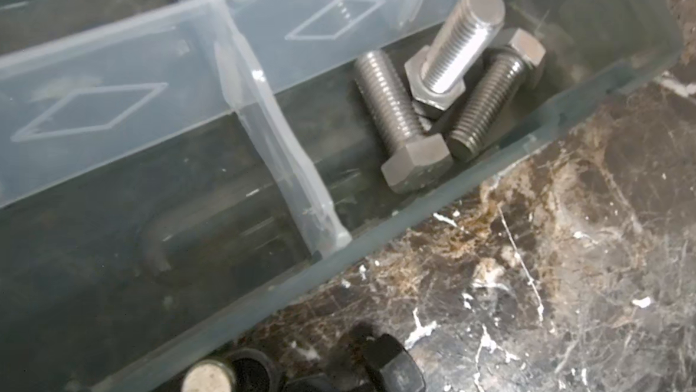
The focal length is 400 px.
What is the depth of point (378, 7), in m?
0.13
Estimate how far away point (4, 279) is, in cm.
11.8
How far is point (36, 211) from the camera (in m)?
0.12
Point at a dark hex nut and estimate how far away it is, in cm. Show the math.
Pixel: (389, 364)
Endpoints: (375, 385), (413, 360)
Span in the image = √((413 - 375)² + (385 - 360)²) = 45 px
True span ≈ 1.4 cm
Distance from the camera = focal length · true span / span in the image = 400 · 1.4 / 45 = 12.4 cm
